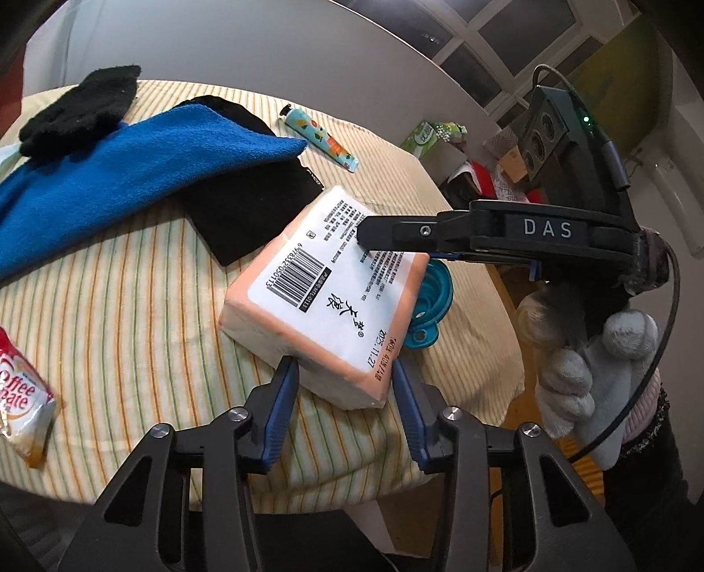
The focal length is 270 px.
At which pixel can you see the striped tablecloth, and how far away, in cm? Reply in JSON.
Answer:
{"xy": [131, 317], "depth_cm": 10.5}

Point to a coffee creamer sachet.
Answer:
(22,404)

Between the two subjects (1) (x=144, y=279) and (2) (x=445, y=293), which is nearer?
(1) (x=144, y=279)

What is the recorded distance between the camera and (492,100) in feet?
4.790

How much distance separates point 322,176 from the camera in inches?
9.72

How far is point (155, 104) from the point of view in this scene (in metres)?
0.174

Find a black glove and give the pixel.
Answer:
(79, 110)

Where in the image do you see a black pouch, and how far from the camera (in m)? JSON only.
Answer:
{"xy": [250, 206], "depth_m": 0.159}

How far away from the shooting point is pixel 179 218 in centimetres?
14.5

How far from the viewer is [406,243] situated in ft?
0.432

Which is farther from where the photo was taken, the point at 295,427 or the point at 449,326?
the point at 449,326

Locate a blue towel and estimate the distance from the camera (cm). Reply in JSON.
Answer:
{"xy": [131, 162], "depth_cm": 11.6}

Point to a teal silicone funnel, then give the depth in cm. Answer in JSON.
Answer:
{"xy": [434, 303], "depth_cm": 17.3}

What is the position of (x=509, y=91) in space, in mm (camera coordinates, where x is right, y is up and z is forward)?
(1231, 1526, 1349)

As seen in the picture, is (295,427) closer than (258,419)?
No

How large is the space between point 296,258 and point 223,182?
3.26 inches

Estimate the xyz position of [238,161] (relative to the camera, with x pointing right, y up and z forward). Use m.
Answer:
(-0.070, 0.084, 0.149)

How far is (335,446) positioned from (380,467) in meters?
0.038

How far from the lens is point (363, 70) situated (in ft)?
1.831

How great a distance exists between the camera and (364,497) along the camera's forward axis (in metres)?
0.137

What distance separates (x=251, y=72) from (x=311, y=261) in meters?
0.670

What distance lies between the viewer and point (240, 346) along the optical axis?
132 millimetres

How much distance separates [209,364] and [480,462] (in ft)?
0.401
